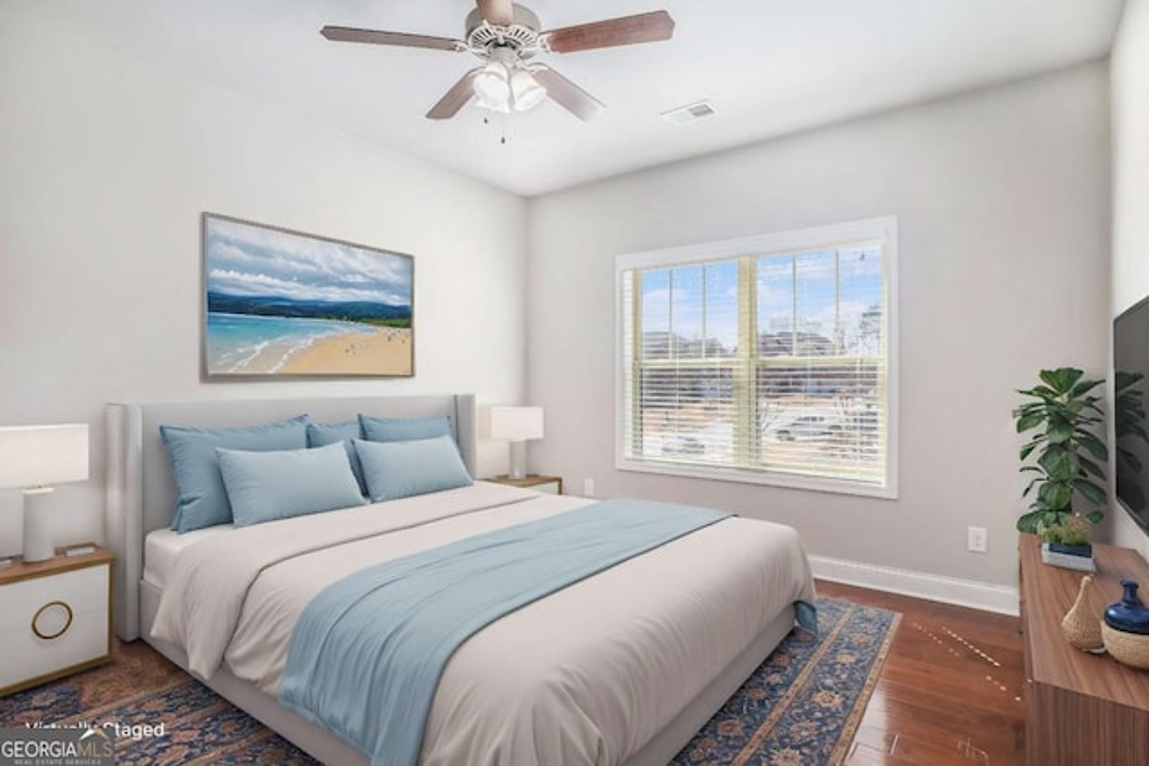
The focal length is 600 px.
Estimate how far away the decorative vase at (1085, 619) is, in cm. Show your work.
Endpoints: (1084, 575), (1099, 653)
True span ≈ 20.6 cm
Span in pixels = √((1099 − 1084)² + (653 − 575)²) = 79 px
Depth = focal length × true span / span in pixels = 600 × 20.6 / 79 = 156.5 cm
